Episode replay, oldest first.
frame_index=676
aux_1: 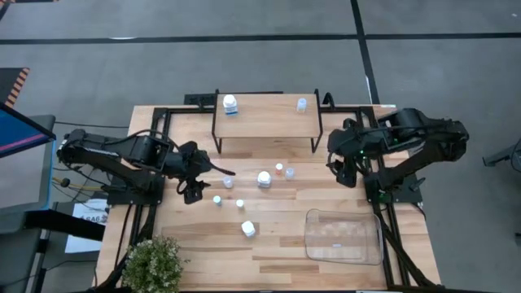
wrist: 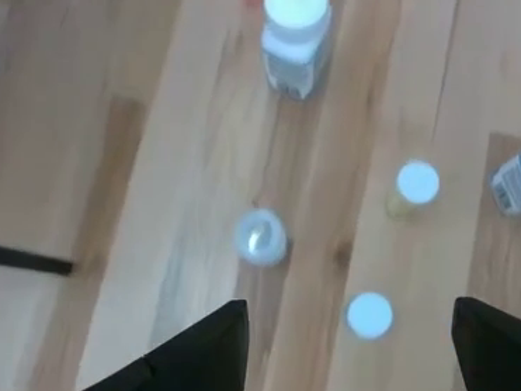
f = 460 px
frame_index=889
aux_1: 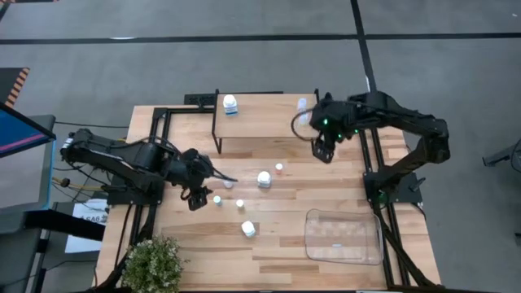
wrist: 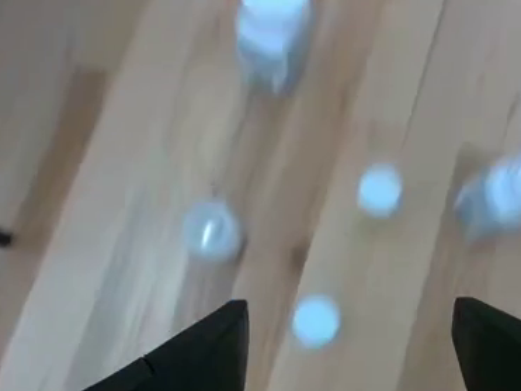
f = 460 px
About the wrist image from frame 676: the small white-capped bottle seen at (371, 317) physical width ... 2.8 centimeters
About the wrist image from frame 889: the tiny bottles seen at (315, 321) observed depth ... 26.2 centimeters
